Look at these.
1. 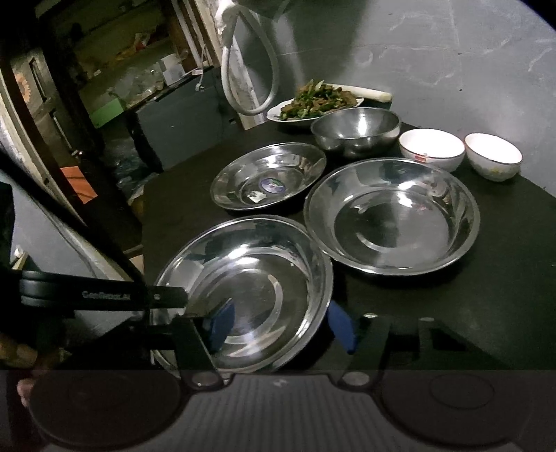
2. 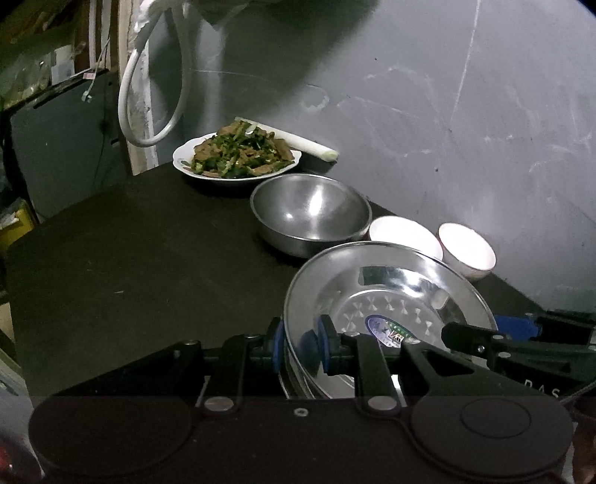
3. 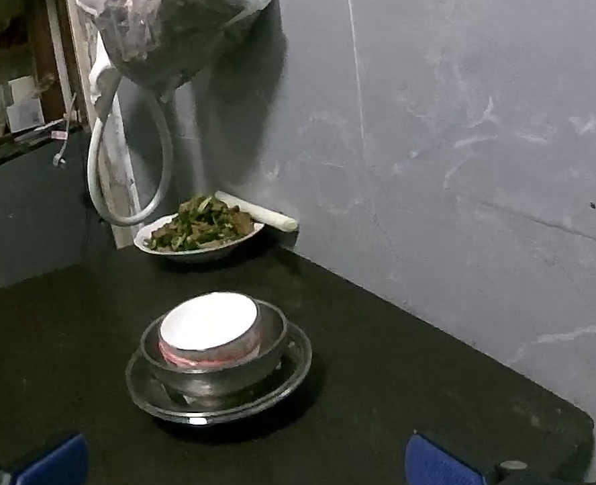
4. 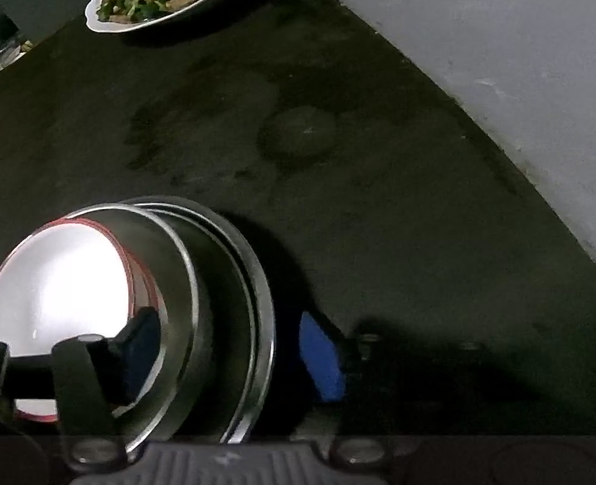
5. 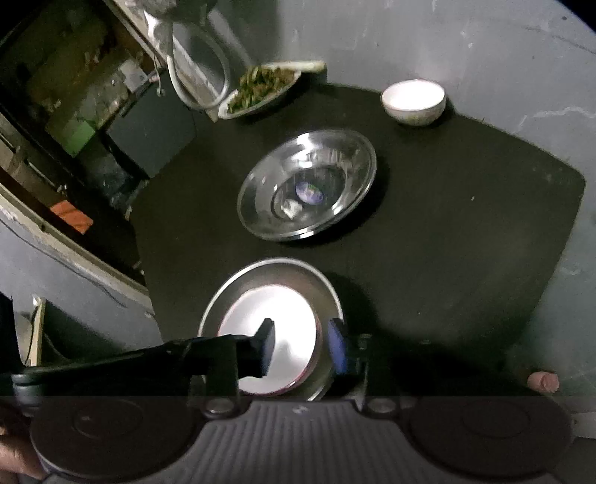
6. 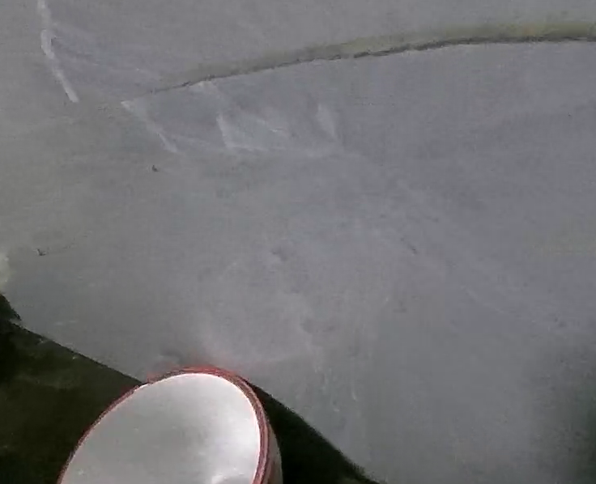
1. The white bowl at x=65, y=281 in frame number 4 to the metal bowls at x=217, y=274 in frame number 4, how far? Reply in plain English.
Roughly 63 mm in a straight line.
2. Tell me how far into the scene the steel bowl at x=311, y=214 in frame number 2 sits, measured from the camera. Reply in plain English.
314 mm, roughly.
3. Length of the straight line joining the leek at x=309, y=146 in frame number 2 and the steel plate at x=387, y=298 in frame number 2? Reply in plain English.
approx 285 mm
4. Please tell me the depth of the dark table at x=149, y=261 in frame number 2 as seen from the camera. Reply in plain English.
257 mm.
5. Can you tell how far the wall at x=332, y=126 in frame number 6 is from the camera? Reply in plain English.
79 mm.
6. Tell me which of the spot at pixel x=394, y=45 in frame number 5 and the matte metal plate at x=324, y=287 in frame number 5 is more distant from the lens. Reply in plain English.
The more distant is the spot at pixel x=394, y=45 in frame number 5.
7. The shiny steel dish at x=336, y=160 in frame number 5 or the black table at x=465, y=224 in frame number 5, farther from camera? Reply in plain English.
The shiny steel dish is the farther one.
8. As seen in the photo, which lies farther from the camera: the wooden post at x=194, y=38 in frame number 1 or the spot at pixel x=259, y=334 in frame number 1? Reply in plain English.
The wooden post at x=194, y=38 in frame number 1, it's more distant.
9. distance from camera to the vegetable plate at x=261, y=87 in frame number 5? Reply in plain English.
456 mm from the camera.
